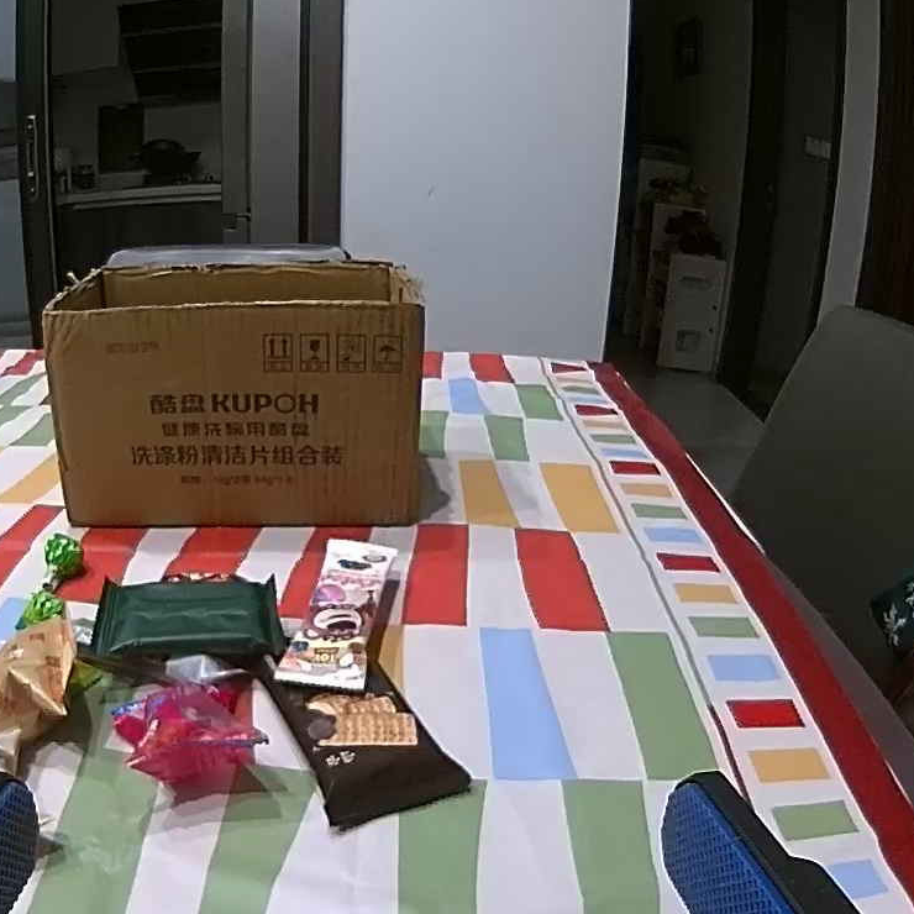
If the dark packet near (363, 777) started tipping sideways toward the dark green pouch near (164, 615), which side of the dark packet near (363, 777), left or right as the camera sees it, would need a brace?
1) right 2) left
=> 2) left
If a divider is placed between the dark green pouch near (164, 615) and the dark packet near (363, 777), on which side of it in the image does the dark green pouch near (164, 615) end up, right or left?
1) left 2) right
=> 1) left
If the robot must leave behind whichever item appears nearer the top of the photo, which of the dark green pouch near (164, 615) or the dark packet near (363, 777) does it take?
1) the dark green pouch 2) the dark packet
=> 2) the dark packet
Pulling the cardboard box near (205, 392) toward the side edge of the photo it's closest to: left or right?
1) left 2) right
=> 1) left
